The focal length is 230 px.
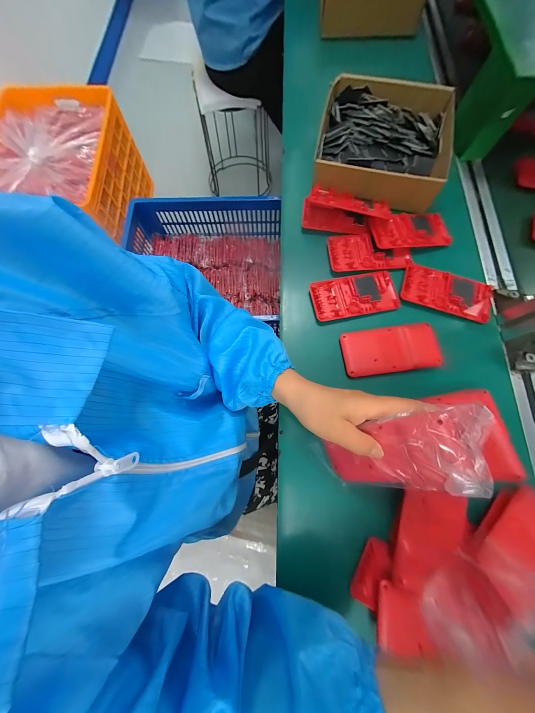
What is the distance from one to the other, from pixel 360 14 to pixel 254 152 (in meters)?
0.980

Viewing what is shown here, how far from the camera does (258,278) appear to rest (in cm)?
95.0

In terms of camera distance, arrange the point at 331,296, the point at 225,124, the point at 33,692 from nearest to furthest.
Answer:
1. the point at 33,692
2. the point at 331,296
3. the point at 225,124

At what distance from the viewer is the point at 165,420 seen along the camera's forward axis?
0.237 meters

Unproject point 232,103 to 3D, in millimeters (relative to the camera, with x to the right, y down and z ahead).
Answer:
(-135, -981, 907)

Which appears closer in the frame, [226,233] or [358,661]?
[358,661]

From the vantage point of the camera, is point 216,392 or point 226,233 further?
point 226,233

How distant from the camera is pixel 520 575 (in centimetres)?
19.1

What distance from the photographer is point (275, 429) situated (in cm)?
55.8

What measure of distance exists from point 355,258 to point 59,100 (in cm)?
165.2

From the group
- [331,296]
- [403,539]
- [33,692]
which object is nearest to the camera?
[33,692]

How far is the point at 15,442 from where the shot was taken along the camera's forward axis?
13.1 centimetres

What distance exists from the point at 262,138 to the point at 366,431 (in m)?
1.534

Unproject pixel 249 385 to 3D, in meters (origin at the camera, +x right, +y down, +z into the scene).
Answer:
(-0.021, 0.034, 0.267)

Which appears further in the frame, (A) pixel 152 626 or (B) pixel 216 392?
(B) pixel 216 392

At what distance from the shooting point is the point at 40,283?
0.155 m

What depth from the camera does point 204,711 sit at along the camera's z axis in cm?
16.0

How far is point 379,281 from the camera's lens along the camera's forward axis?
339 mm

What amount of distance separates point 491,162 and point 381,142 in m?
0.229

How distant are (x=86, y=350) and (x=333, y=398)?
0.200 metres

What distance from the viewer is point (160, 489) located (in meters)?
0.200

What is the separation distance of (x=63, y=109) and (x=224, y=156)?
75.3 centimetres

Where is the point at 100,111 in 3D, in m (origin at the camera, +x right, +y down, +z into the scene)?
(-0.757, -1.109, 1.058)
